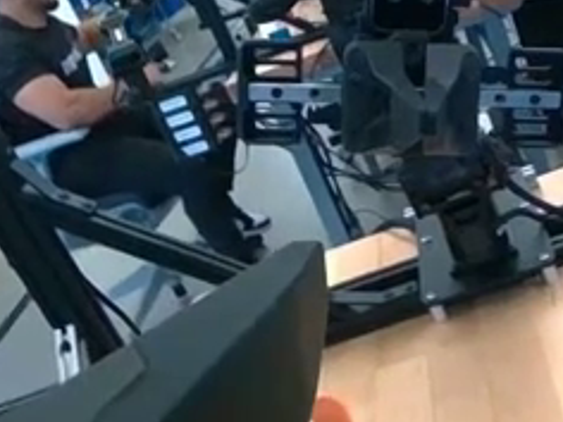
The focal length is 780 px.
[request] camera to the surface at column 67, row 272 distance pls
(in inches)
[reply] It's roughly 29 inches from the lens.
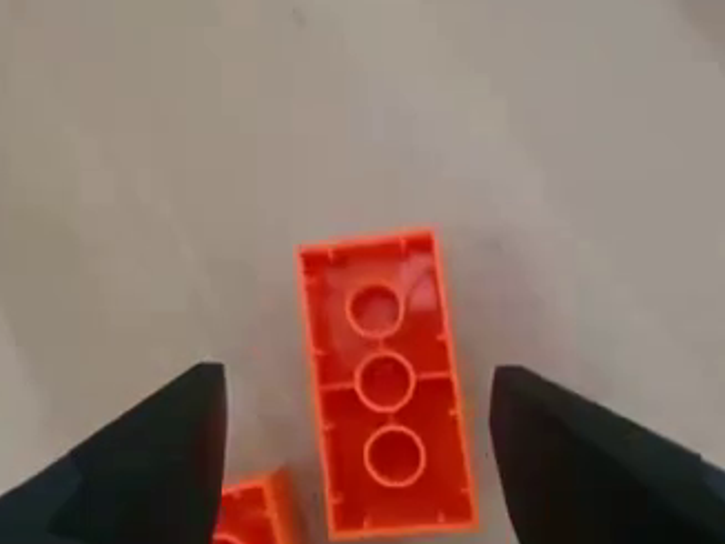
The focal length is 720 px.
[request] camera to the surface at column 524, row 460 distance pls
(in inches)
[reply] It's roughly 4 inches from the lens.
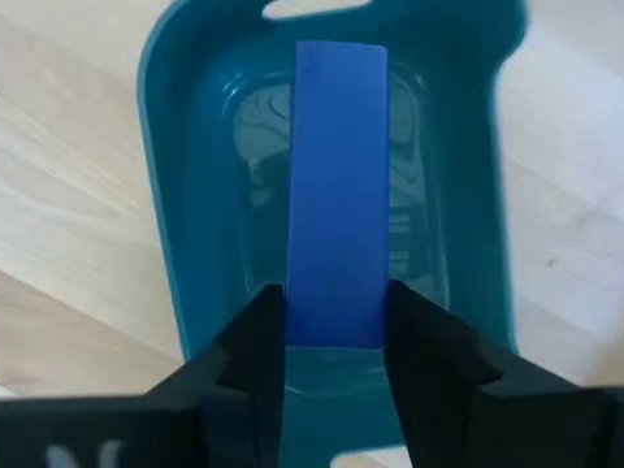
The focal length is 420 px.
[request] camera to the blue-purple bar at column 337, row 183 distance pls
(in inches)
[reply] It's roughly 4 inches from the lens.
